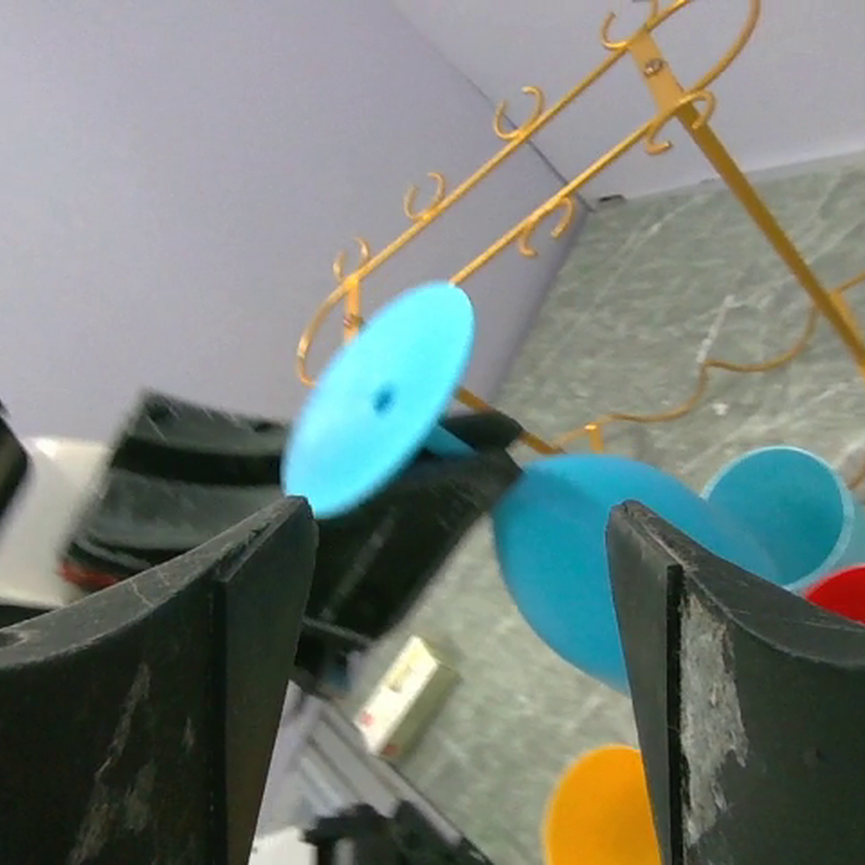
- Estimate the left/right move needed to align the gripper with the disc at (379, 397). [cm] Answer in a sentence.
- Compared with the fingertips, the disc at (379, 397) sits off to the side by 2.8 centimetres left.
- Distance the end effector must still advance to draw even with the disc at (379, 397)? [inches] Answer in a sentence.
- Measured along the approach axis, the fingertips are short of the disc at (379, 397) by 2.1 inches.
